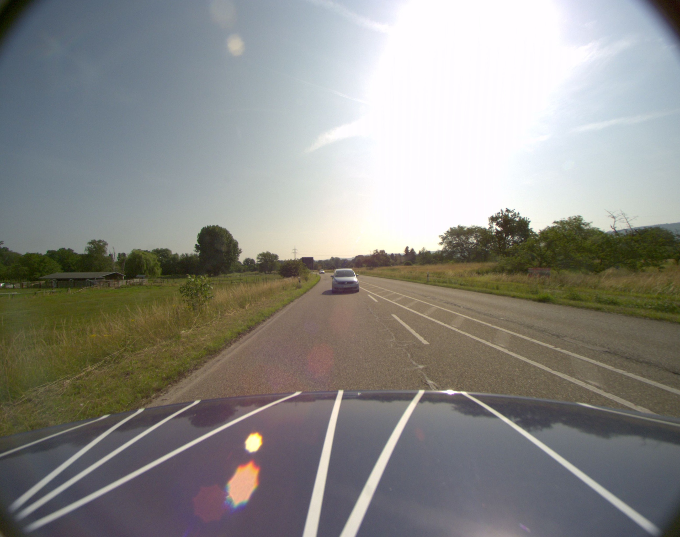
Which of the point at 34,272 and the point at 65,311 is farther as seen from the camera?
the point at 34,272

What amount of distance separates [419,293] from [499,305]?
5.36m

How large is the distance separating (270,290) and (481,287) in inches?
558

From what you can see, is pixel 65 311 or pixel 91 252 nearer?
pixel 65 311

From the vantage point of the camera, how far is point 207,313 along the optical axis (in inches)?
331

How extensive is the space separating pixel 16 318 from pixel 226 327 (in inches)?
1020

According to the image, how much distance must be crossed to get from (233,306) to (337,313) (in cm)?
478

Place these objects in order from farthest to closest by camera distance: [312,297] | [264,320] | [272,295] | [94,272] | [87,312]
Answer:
1. [94,272]
2. [87,312]
3. [272,295]
4. [312,297]
5. [264,320]

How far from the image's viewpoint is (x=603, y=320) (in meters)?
6.56

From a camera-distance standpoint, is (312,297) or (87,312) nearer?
(312,297)

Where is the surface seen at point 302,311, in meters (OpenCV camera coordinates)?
(-1.59, 1.65, 9.88)

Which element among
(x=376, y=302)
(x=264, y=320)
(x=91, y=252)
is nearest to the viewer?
(x=264, y=320)

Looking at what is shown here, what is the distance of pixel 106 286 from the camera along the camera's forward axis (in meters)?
55.7

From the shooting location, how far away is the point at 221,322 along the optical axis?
860 cm

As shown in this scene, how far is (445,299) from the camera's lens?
37.8 ft

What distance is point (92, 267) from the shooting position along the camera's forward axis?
238 feet

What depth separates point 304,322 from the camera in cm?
772

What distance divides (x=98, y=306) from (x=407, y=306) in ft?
109

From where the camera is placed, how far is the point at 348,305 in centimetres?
1071

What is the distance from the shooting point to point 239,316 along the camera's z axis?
9.39m

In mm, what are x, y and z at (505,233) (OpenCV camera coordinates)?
(24689, -5657, 35866)

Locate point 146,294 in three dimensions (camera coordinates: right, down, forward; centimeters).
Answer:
(-3007, 359, 3681)

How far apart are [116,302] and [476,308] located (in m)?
37.3
